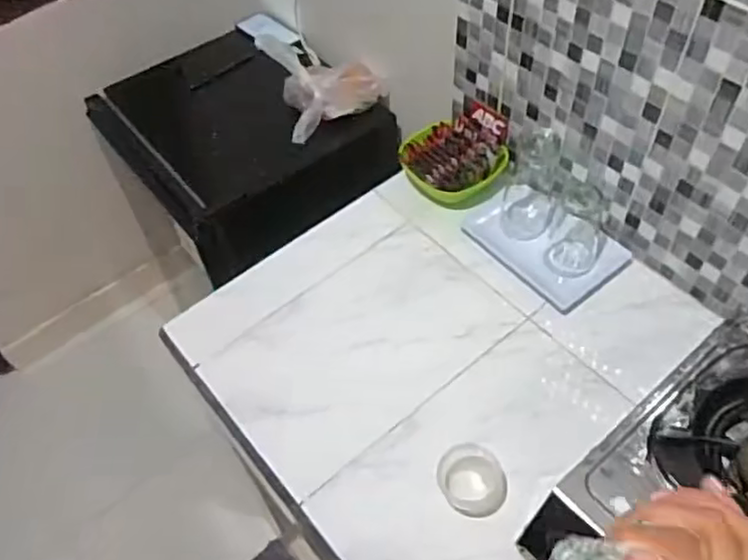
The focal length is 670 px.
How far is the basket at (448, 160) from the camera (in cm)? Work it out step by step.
Edges: (407, 177), (508, 122)
True size ≈ 18.0 cm
Size in pixels = √((508 − 407)² + (177 − 122)²) = 115 px
Depth = focal length × true size / size in pixels = 670 × 18.0 / 115 = 104.9 cm
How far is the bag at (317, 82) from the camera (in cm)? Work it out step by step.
Edges: (262, 34), (303, 144)
True size ≈ 21.3 cm
Size in pixels = √((303 − 262)² + (144 − 34)²) = 117 px
Depth = focal length × true size / size in pixels = 670 × 21.3 / 117 = 122.0 cm
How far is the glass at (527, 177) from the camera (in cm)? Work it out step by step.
Edges: (538, 127), (523, 240)
True size ≈ 16.3 cm
Size in pixels = √((538 − 523)² + (240 − 127)²) = 114 px
Depth = focal length × true size / size in pixels = 670 × 16.3 / 114 = 95.8 cm
